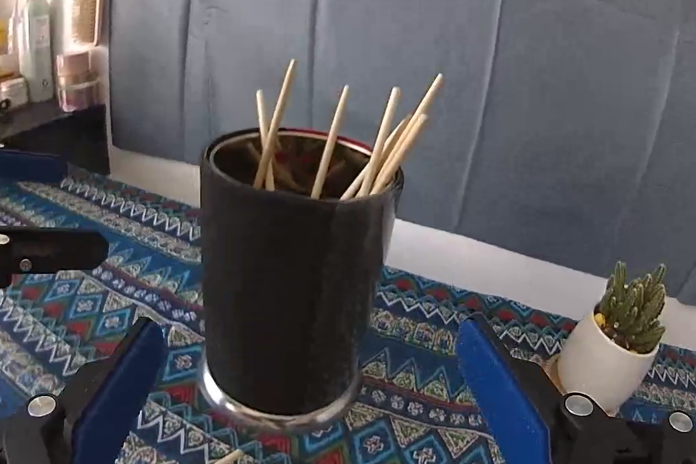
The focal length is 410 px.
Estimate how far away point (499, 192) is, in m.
0.429
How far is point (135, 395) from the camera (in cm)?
8.8
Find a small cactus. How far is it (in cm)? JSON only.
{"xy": [630, 307], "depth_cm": 21.8}
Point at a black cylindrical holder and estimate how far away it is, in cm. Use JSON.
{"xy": [293, 265], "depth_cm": 18.1}
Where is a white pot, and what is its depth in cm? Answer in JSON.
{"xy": [597, 367], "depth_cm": 22.6}
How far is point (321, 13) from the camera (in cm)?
43.4
